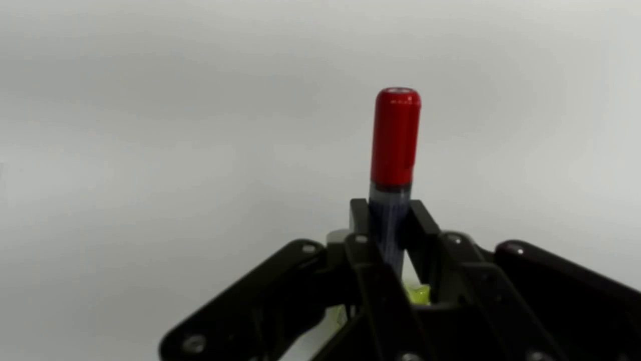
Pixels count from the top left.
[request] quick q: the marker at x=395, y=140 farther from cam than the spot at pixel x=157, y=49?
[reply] no
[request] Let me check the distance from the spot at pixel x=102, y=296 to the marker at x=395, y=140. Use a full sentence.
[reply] The distance from the spot at pixel x=102, y=296 to the marker at x=395, y=140 is 13 inches.
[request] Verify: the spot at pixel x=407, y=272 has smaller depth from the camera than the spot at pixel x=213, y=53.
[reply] no
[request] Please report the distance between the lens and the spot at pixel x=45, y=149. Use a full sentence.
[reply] In this image, the depth of the spot at pixel x=45, y=149 is roughly 12 inches.
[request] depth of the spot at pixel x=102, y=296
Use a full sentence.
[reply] The distance between the lens and the spot at pixel x=102, y=296 is 13 inches.
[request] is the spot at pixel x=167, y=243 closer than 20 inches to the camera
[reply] yes
